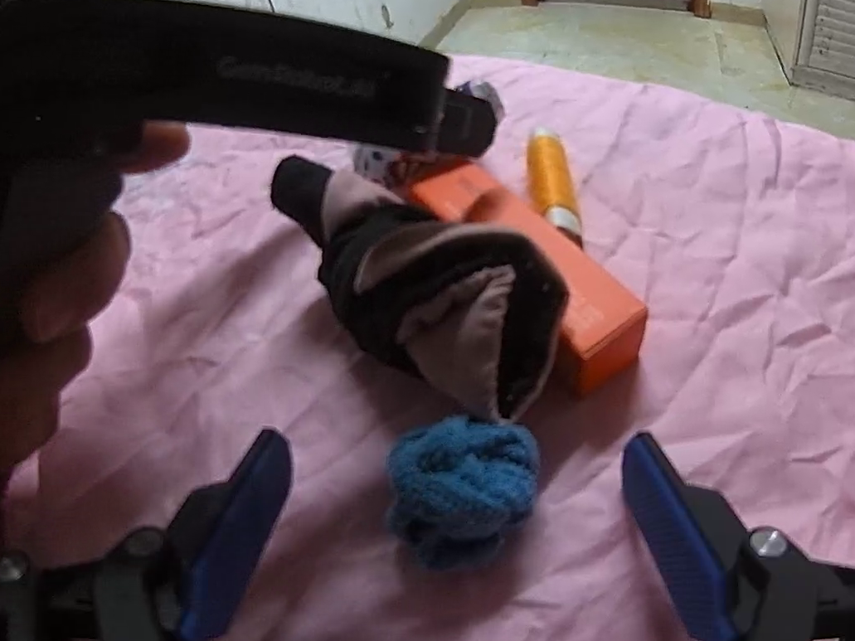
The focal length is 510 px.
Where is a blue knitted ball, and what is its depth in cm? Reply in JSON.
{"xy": [464, 496], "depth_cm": 10.1}
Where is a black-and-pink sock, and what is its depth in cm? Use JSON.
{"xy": [439, 297], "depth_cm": 11.4}
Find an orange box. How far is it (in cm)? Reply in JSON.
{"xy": [602, 304], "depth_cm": 12.7}
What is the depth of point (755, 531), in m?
0.071
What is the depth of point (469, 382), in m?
0.115
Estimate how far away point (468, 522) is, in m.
0.101
